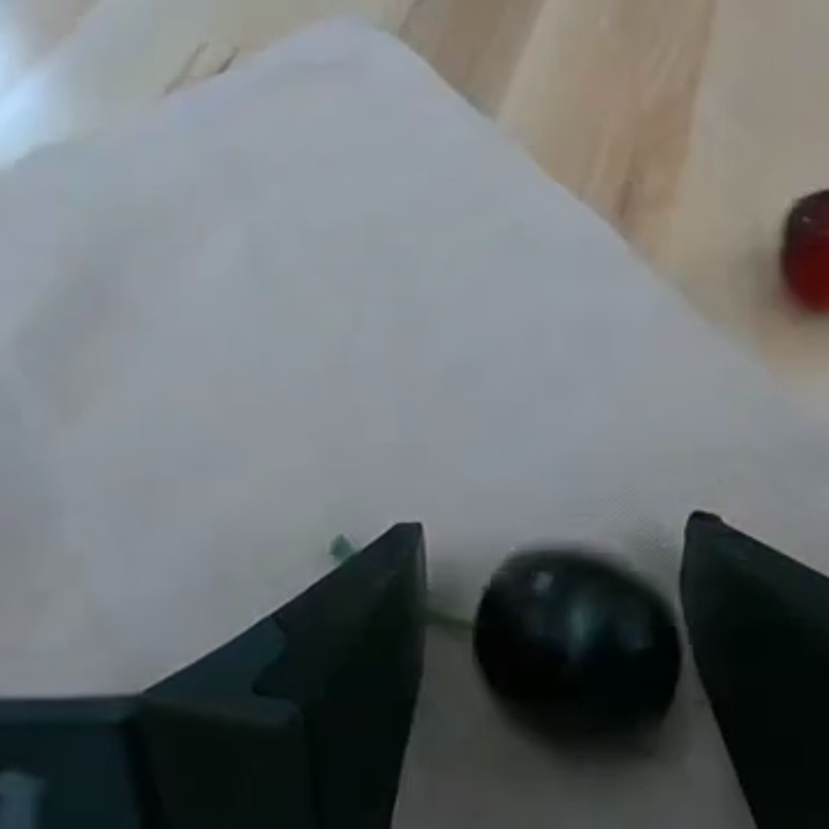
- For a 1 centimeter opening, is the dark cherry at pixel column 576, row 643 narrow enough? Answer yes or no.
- No.
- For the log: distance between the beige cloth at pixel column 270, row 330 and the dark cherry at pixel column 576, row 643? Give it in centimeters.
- Approx. 8.8 centimeters.
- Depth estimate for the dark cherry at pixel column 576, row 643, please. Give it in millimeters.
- Approx. 89 millimeters.
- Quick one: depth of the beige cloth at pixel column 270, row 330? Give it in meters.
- Approx. 0.144 meters.
